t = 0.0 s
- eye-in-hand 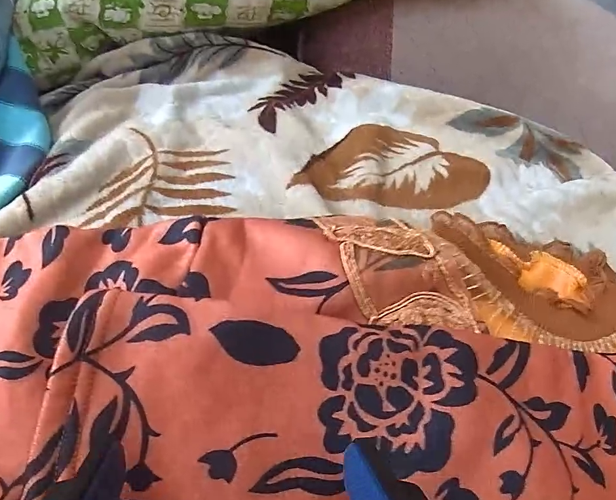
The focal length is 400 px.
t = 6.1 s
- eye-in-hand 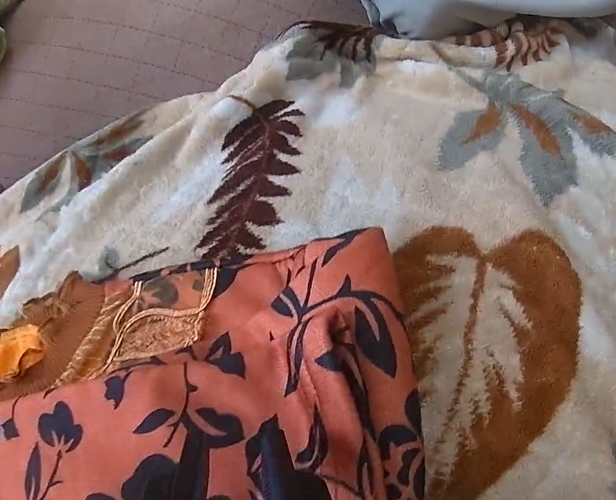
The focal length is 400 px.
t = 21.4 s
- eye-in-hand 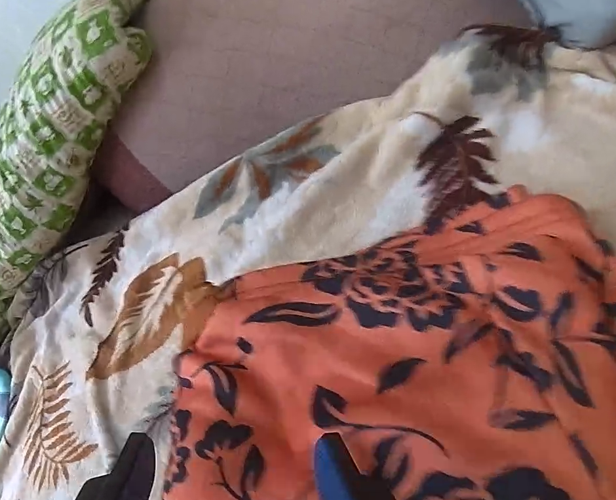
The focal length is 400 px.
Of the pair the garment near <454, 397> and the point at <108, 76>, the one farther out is the point at <108, 76>.
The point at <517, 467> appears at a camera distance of 108 mm.
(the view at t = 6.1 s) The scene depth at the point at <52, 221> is 289 mm.
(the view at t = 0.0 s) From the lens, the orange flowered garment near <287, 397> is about 144 mm away.
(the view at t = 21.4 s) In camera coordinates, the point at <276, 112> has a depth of 401 mm.
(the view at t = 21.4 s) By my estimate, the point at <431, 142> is 271 mm from the camera.
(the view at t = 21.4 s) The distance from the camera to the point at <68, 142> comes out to 361 mm.
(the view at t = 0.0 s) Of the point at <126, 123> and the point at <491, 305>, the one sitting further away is the point at <126, 123>.
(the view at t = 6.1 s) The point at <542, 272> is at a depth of 169 mm.
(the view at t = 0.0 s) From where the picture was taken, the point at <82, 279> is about 181 mm away.
